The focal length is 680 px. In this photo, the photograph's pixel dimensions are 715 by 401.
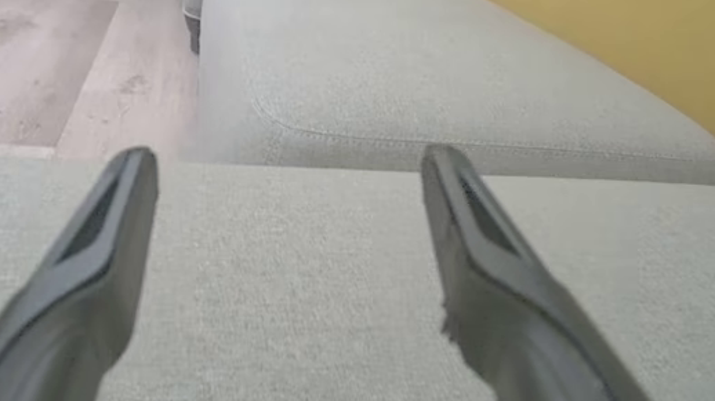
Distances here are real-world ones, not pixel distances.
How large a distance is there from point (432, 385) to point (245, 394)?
7.5 cm

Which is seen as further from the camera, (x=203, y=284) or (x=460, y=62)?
(x=460, y=62)

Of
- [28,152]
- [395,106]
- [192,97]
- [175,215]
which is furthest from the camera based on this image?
[192,97]

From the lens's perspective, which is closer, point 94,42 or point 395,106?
point 395,106

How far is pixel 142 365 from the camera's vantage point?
10.36 inches

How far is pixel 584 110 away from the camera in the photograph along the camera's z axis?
2.422ft

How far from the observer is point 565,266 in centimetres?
38.5

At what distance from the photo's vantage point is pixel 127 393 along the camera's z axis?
0.250 m

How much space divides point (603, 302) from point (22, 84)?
4.592ft

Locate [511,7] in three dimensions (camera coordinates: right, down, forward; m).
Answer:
(0.307, -0.388, 1.353)

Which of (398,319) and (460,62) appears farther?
(460,62)

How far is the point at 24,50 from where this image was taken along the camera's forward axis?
1.605 metres

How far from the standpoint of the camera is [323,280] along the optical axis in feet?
1.091

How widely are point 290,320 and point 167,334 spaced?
0.053 meters

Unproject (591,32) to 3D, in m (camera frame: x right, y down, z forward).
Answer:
(0.373, -0.271, 1.097)

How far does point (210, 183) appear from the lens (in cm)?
40.3

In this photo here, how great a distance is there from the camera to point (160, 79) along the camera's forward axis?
159.0 cm

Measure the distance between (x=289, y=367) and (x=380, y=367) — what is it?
0.038 m

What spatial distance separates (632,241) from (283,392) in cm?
25.4

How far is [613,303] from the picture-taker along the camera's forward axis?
360mm

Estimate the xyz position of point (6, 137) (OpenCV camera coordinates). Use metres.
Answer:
(-0.648, -0.114, 1.182)

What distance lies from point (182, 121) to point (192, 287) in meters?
1.132

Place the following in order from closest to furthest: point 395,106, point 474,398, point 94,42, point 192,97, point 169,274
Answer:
point 474,398 → point 169,274 → point 395,106 → point 192,97 → point 94,42
